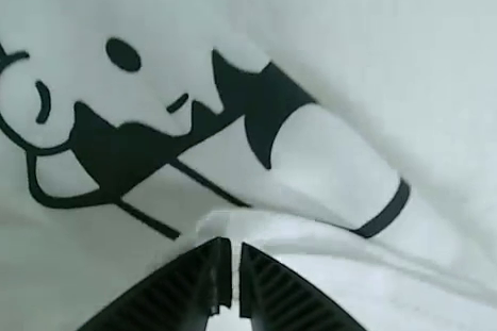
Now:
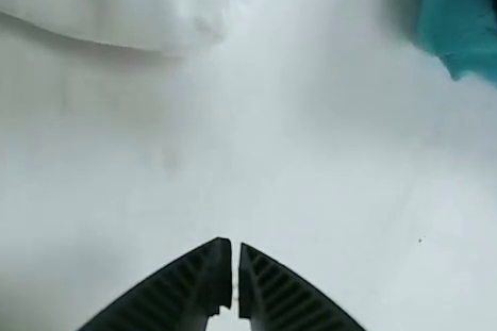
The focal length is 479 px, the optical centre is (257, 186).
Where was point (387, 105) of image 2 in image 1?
out of view
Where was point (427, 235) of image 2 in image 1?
out of view
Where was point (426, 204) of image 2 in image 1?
out of view
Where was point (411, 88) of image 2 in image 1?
out of view
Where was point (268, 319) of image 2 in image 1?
on the gripper
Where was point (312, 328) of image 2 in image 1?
on the gripper
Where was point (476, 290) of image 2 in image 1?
out of view
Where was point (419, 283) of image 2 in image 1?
out of view
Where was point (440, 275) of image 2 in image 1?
out of view
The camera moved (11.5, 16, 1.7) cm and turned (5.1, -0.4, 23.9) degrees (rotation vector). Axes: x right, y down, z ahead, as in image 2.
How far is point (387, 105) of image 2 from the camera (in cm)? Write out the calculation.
Match in image 1: out of view, so can't triangulate
Estimated depth ≈ 16.9 cm
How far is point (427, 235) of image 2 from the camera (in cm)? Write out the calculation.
Match in image 1: out of view, so can't triangulate
Estimated depth ≈ 17.9 cm
